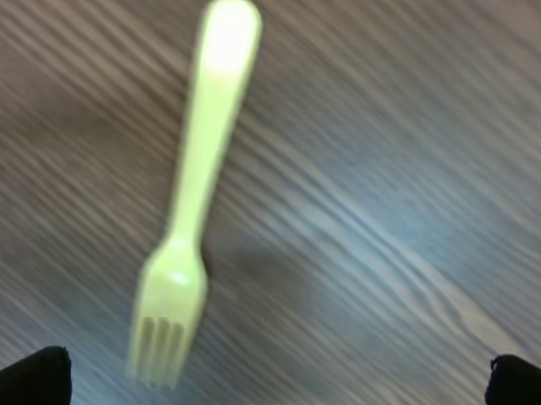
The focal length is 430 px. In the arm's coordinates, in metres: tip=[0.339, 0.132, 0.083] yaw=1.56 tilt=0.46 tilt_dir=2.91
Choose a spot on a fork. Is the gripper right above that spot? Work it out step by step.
Fork: pixel (173, 278)
Going straight down, the gripper lands at: (256, 294)
Gap right in the image ≈ -0.034 m
Gap up in the image ≈ 0.009 m
Image right, in the arm's axes = (cos(yaw), sin(yaw)) = (cos(1.56), sin(1.56)) = (0.011, 1.000)
Image up, in the arm's axes = (-sin(yaw), cos(yaw)) = (-1.000, 0.011)
Move = gap right * image right + gap up * image up = -0.034 * (0.011, 1.000) + 0.009 * (-1.000, 0.011) = (-0.009, -0.034) m
Target = tip + move = (0.339, 0.132) + (-0.009, -0.034) = (0.330, 0.098) m
Distance to move = sqrt((-0.009)^2 + (-0.034)^2) = 0.035 m
Lined up (within 0.02 m)? 0.035 >= 0.02, so no
